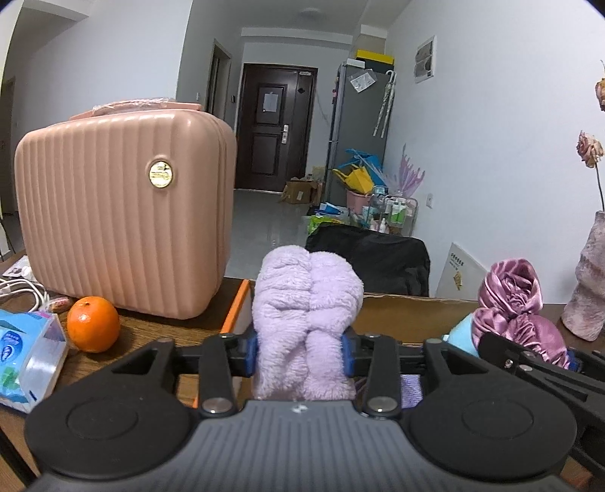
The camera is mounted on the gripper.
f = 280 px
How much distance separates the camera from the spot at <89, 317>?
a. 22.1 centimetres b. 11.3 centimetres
a
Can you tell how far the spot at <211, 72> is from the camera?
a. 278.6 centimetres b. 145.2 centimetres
a
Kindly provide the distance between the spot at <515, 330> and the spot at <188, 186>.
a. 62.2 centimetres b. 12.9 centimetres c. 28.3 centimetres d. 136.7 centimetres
c
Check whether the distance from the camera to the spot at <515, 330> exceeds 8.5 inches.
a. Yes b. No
b
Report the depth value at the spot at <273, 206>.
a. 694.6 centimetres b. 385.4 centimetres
b
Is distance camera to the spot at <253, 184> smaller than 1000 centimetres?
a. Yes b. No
a
